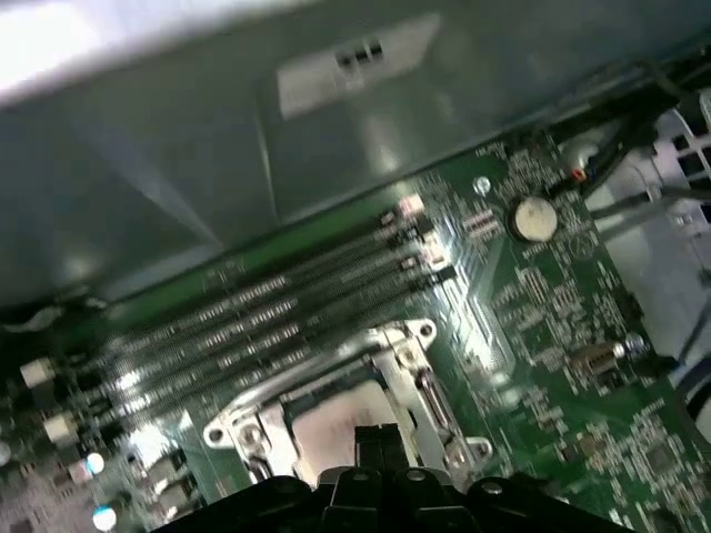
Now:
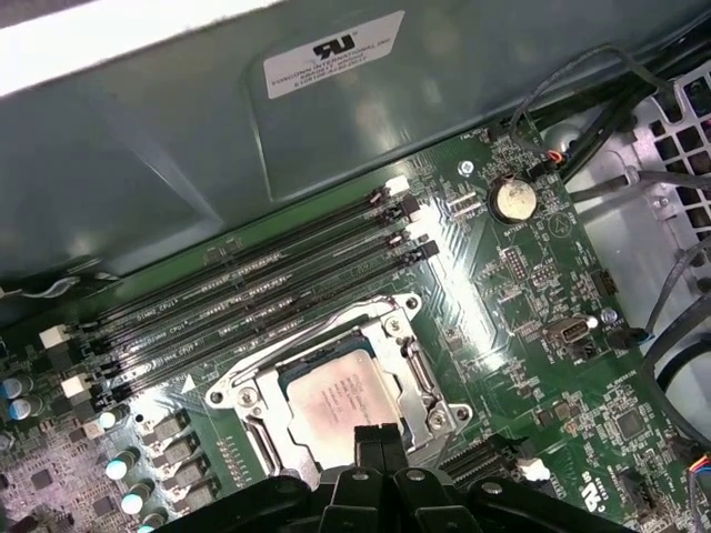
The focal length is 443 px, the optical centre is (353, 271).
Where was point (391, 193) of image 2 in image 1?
[404, 213]
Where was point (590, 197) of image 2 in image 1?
[610, 214]
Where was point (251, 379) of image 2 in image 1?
[253, 415]
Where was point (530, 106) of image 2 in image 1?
[549, 119]
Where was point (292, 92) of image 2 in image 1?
[309, 105]
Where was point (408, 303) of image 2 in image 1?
[422, 331]
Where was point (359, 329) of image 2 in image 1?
[370, 358]
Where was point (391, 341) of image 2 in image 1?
[405, 372]
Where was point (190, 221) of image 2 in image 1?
[188, 246]
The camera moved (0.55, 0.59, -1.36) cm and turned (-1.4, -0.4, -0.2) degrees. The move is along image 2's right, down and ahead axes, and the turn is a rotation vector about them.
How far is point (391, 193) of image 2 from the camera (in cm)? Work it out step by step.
In image 1: (404, 213)
Lens distortion: small
With the camera's turn undone = (404, 213) rotated by (1.4, 0.4, 0.2) degrees = (408, 202)
Disparity in x = 408 - 391 = 17 px
Pixels from centre = 408 - 353 = 55 px
Depth = (focal length × move right - pixels from centre × move ahead) / disparity = (443 × 0.55 - 55 × (-1.36)) / 17 = (243.65 - (-74.8)) / 17 = 318.45 / 17 = 18.7 cm
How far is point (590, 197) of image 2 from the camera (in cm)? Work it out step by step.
In image 1: (610, 214)
Lens distortion: small
With the camera's turn undone = (610, 214) rotated by (1.4, 0.4, 0.2) degrees = (615, 204)
Disparity in x = 615 - 590 = 25 px
Pixels from centre = 615 - 353 = 262 px
Depth = (focal length × move right - pixels from centre × move ahead) / disparity = (443 × 0.55 - 262 × (-1.36)) / 25 = (243.65 - (-356.32)) / 25 = 599.97 / 25 = 24.0 cm
